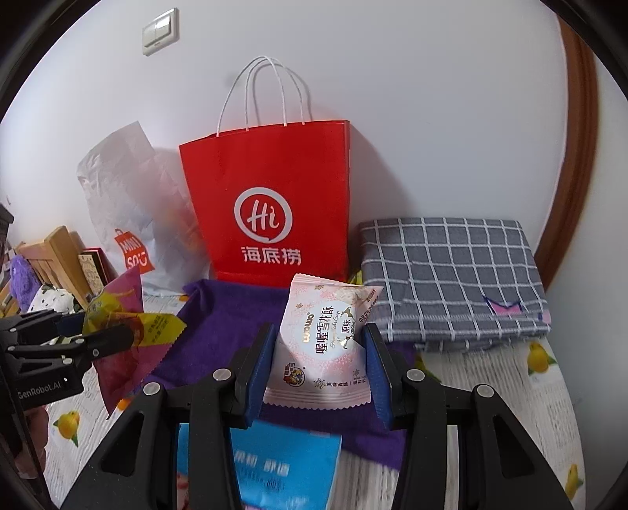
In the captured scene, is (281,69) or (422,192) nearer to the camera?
(281,69)

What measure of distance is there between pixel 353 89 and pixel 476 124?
0.211m

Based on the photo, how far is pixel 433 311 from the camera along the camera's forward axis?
0.297 meters

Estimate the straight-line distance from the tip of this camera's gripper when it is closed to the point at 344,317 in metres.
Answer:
0.023

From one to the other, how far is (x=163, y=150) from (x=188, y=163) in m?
0.178

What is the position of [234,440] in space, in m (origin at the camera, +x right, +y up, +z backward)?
(-0.077, -0.157, -0.169)

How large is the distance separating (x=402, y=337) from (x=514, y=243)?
31.1 cm

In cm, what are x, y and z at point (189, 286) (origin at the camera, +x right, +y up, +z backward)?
(-22.9, -3.5, -38.5)

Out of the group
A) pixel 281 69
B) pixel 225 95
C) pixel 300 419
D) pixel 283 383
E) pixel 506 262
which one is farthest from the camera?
pixel 506 262

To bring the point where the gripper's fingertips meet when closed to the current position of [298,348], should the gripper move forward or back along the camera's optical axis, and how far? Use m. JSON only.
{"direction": "back", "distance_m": 0.022}

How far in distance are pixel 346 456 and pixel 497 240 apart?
1.391 ft

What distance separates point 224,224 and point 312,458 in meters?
0.315

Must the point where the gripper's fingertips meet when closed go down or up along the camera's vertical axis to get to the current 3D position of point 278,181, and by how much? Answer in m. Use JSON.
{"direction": "up", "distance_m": 0.143}

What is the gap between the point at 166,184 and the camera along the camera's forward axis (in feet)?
1.087

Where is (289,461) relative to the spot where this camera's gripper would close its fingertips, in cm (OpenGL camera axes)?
(-2.7, -12.9, -2.6)

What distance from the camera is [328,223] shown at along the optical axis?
0.315m

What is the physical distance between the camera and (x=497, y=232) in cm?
36.3

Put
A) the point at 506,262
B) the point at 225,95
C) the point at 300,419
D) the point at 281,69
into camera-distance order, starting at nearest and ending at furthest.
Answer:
the point at 300,419
the point at 281,69
the point at 225,95
the point at 506,262

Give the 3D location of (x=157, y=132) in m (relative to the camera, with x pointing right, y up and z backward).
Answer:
(-0.316, 0.265, -0.341)

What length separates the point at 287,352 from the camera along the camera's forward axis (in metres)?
0.107

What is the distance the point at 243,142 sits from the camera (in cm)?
26.0

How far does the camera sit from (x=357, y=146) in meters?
0.350

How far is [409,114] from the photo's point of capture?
30.3cm

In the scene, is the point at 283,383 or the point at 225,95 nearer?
the point at 283,383

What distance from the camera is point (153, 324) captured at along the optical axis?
148 millimetres

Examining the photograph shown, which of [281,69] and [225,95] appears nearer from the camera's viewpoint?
[281,69]

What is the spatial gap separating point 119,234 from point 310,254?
35.1cm
